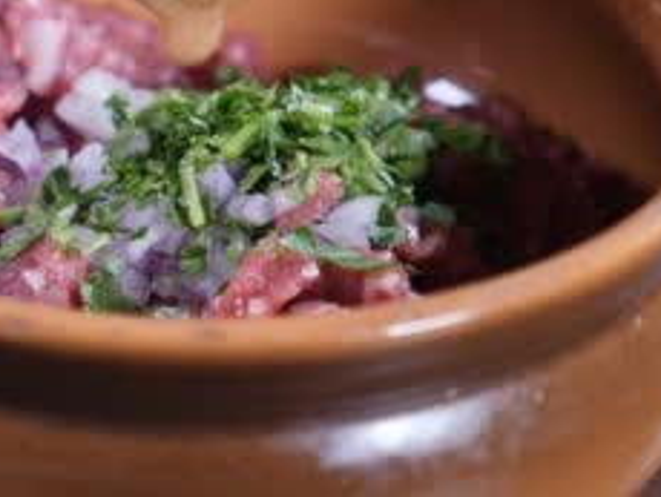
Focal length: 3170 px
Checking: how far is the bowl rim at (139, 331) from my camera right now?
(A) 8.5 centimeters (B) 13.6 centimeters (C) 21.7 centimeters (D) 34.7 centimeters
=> (D)
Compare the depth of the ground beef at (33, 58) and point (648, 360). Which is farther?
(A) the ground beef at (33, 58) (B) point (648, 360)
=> (A)
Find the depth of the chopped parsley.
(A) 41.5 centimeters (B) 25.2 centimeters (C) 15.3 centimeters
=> (A)
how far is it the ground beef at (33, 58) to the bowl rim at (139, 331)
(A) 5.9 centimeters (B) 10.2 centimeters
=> (B)
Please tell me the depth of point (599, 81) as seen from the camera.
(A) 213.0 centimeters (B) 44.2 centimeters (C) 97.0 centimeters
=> (B)
